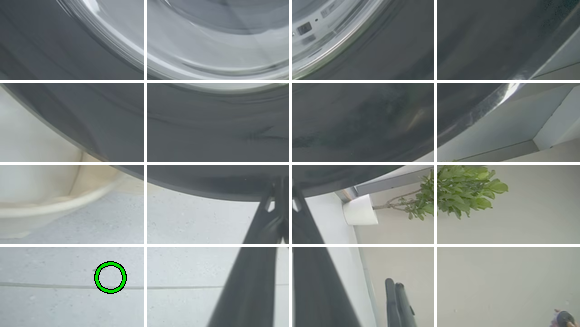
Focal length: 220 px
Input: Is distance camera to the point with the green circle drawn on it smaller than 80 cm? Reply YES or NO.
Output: YES
